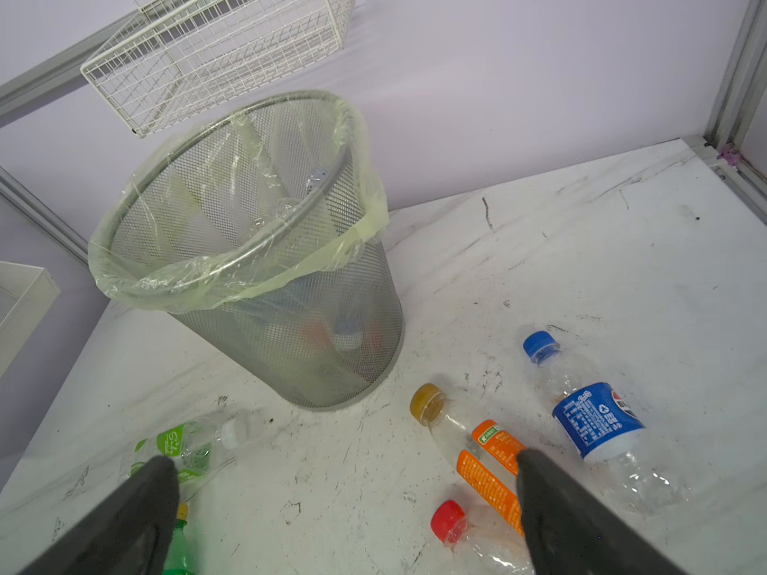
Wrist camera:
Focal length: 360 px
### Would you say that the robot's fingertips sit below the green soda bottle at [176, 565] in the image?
No.

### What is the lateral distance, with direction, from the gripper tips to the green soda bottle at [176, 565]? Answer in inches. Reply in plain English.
The off-center distance of the green soda bottle at [176, 565] from the gripper centerline is 6.7 inches left.

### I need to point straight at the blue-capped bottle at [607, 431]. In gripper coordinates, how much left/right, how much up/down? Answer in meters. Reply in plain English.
The in-plane displacement from the gripper axis to the blue-capped bottle at [607, 431] amounts to 0.220 meters right and 0.157 meters down.

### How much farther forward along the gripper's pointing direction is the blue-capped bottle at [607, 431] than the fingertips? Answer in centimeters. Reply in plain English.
Ignoring sideways offset, the blue-capped bottle at [607, 431] is ahead of the fingertips along the gripper's axis by 14.0 centimeters.

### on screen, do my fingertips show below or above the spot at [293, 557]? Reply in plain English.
The fingertips appear above the spot at [293, 557] in the image.

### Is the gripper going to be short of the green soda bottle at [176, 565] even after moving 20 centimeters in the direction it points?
No

